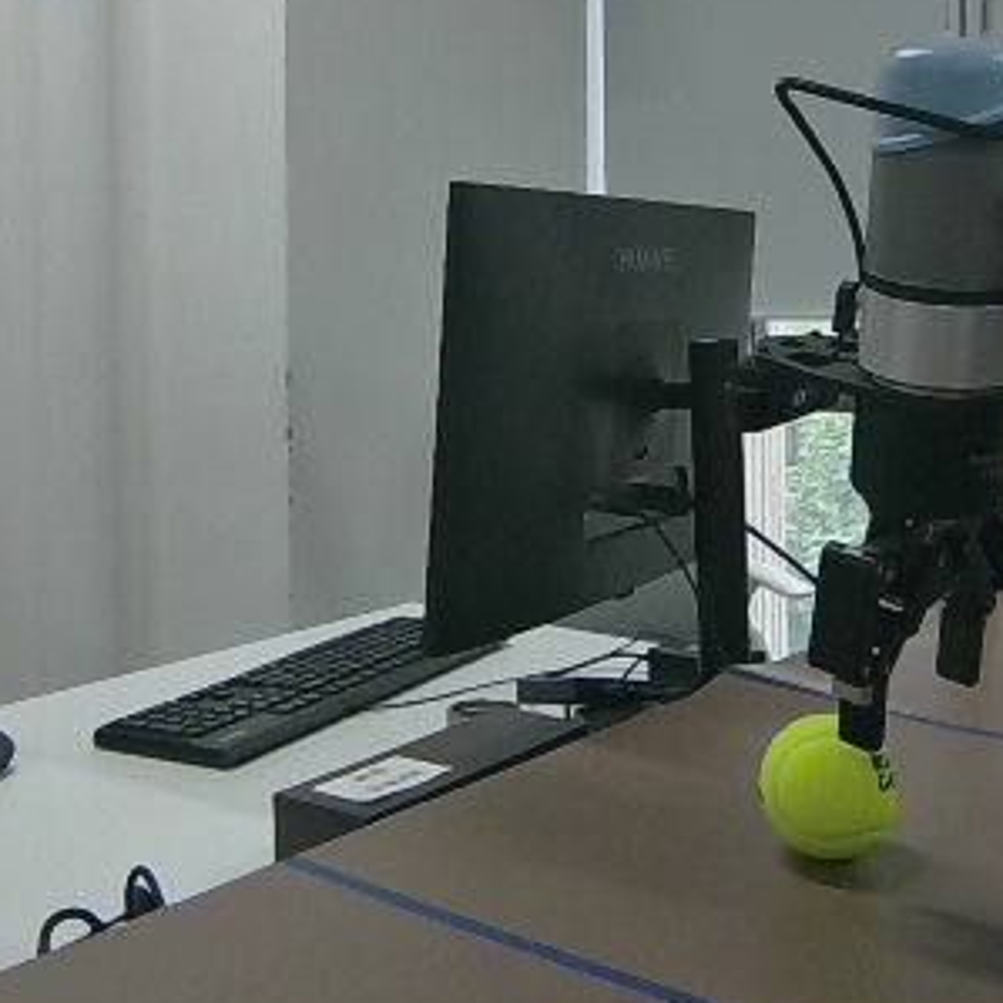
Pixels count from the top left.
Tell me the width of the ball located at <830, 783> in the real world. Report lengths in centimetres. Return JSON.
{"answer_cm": 6.6}
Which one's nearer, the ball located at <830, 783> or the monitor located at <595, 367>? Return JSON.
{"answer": "ball"}
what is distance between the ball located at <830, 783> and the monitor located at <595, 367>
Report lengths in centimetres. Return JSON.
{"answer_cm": 50.8}
